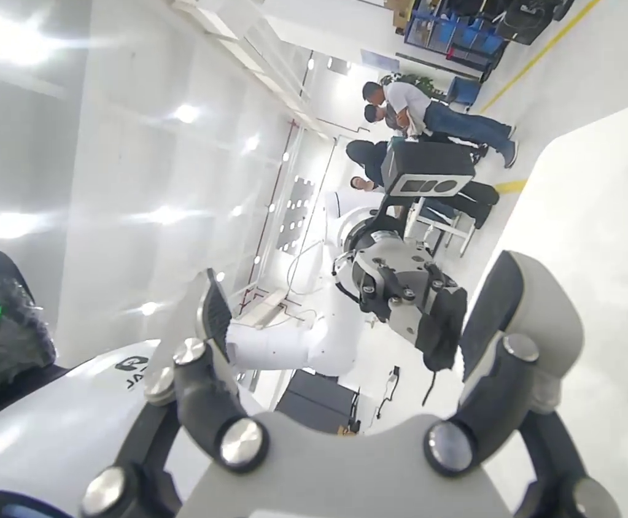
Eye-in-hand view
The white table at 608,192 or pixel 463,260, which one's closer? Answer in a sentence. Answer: It's the white table at 608,192.
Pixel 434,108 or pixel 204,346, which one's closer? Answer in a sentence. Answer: It's pixel 204,346.
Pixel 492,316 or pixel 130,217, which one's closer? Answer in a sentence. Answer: It's pixel 492,316.
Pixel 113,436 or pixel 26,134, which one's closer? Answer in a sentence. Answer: It's pixel 113,436.
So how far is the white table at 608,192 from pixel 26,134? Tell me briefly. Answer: ~4.85 m
